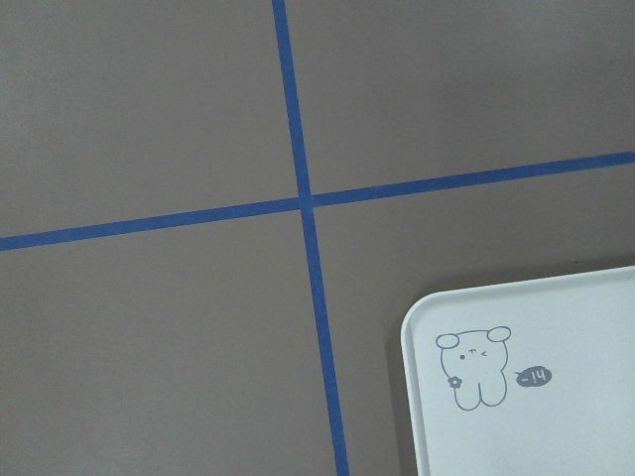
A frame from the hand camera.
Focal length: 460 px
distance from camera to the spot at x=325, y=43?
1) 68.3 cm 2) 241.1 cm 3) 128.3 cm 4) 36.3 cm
4) 36.3 cm
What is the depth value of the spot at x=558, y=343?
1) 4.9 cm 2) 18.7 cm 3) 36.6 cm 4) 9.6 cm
3) 36.6 cm
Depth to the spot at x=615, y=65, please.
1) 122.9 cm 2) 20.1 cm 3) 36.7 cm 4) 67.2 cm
3) 36.7 cm
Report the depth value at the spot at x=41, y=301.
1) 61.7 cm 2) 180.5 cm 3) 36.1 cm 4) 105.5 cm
3) 36.1 cm
